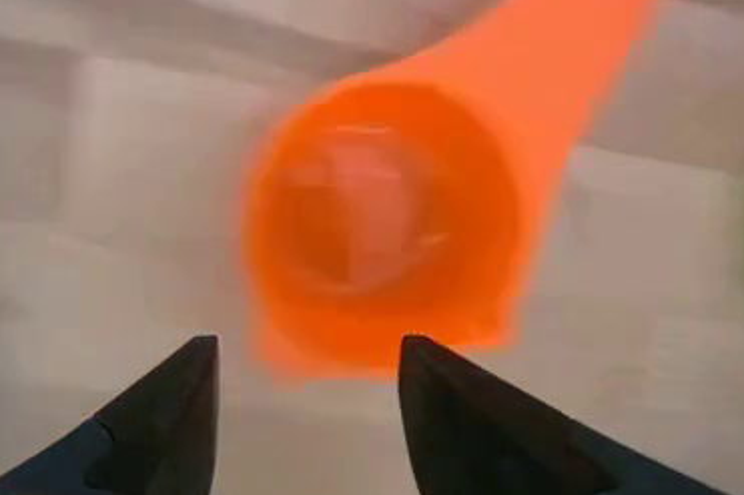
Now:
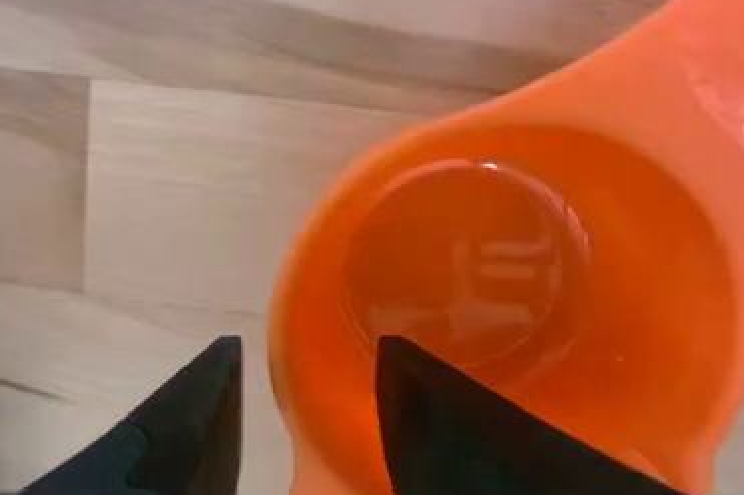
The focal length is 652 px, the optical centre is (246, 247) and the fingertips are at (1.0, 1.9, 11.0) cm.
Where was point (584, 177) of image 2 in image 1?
[436, 133]
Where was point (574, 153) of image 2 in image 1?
[425, 111]
